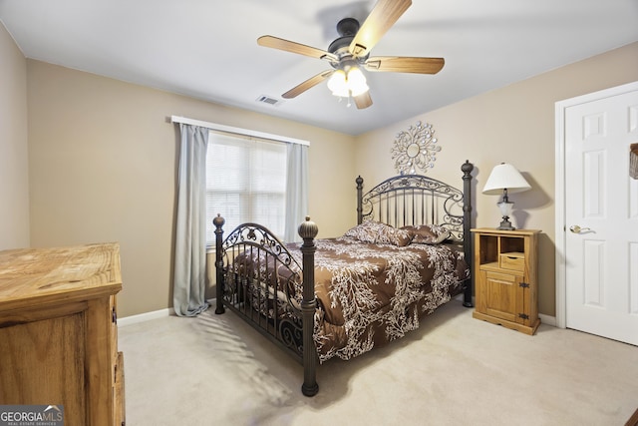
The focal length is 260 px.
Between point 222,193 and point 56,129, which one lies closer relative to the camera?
point 56,129

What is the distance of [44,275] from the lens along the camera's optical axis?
2.49ft

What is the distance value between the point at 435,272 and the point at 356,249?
0.80 meters

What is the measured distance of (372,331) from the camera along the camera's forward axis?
75.1 inches

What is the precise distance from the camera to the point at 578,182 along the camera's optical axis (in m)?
2.40

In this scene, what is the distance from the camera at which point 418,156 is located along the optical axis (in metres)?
3.65

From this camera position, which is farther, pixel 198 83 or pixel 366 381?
pixel 198 83

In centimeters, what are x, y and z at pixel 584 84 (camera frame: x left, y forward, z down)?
(-242, 236, -117)

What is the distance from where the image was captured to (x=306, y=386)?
1.62 metres

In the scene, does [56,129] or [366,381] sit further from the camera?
[56,129]

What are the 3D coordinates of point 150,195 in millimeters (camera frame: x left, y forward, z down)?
(1784, 2742, -189)

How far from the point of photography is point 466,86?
9.21 feet

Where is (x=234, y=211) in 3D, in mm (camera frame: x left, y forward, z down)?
(1076, 3318, -25)

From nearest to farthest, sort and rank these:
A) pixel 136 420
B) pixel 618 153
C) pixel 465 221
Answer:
pixel 136 420 < pixel 618 153 < pixel 465 221

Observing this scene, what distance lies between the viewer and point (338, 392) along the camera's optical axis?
1.64 m

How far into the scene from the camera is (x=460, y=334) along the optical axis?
2359 millimetres

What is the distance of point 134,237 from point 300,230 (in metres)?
2.05

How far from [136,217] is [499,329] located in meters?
3.73

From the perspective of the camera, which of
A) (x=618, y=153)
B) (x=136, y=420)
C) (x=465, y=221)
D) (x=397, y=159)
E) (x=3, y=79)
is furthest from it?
(x=397, y=159)

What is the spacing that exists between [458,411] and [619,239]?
6.97 ft

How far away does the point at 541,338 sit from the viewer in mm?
2275

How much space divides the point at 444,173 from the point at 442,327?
1.90 metres

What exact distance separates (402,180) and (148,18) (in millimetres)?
3278
